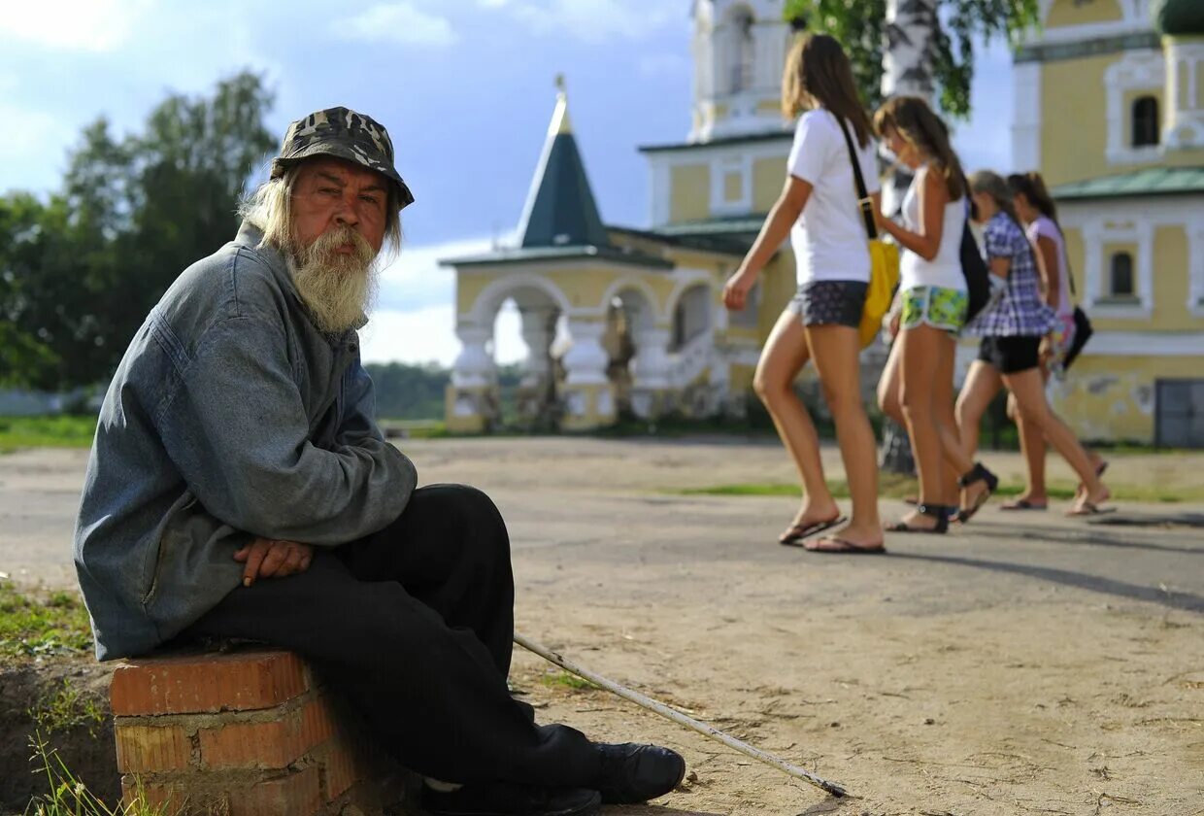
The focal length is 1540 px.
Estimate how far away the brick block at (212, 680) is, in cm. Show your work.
Opposite edges: (109, 689), (313, 677)
True size ≈ 37.8 cm
Size in pixels = sqrt((313 - 109)^2 + (689 - 677)^2) = 204 px
Distance = focal length * true size / size in pixels = 1540 * 37.8 / 204 = 285.4 cm
